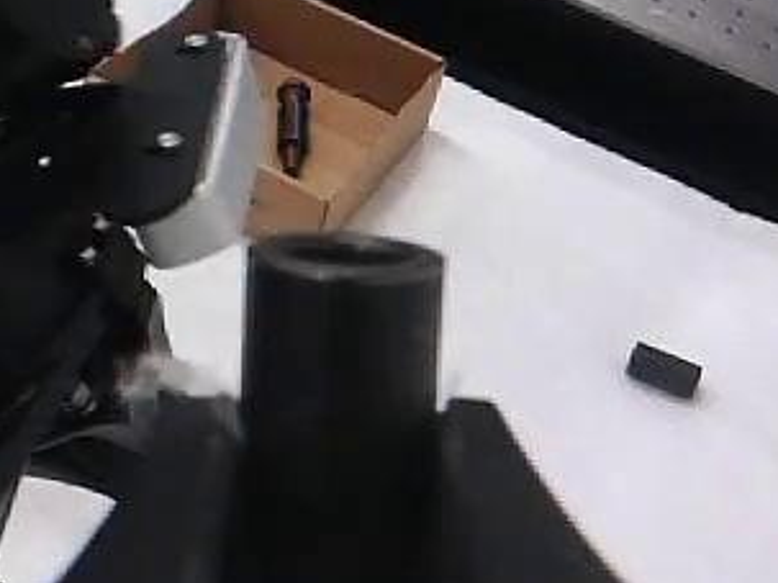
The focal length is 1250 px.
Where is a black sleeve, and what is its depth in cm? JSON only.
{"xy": [342, 363], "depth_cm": 10.9}
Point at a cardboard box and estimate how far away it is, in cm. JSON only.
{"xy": [371, 62], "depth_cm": 74.2}
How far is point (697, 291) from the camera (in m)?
0.69
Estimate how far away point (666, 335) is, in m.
0.66
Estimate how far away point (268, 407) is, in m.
0.11
